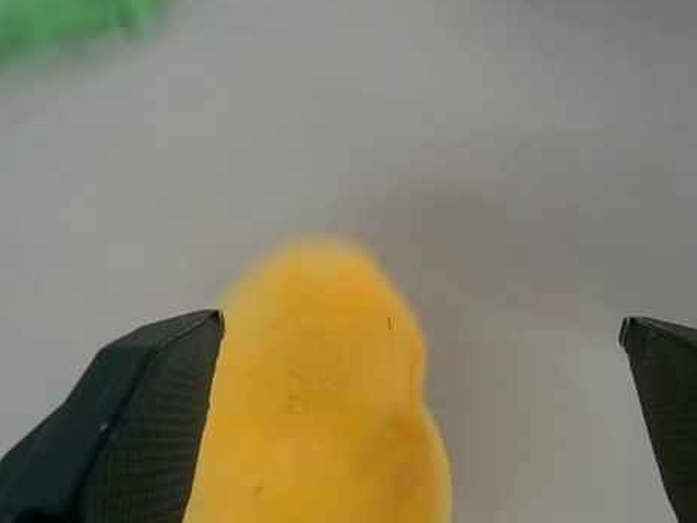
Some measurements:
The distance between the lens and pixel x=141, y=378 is seventy-one millimetres.
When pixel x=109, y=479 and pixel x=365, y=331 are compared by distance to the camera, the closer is pixel x=109, y=479.
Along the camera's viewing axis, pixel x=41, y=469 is sixty-one millimetres out.
